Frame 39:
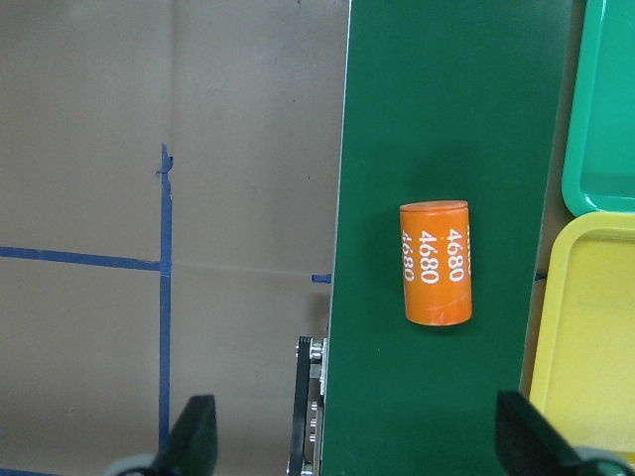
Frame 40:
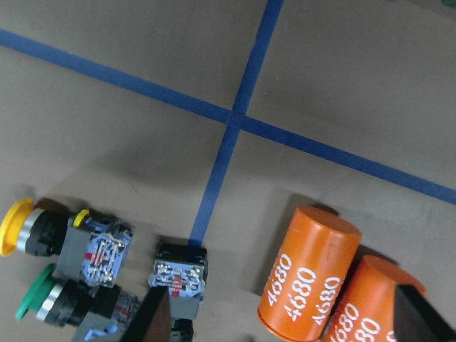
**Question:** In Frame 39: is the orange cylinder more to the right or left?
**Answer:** right

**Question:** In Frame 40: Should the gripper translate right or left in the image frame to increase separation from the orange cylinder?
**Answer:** left

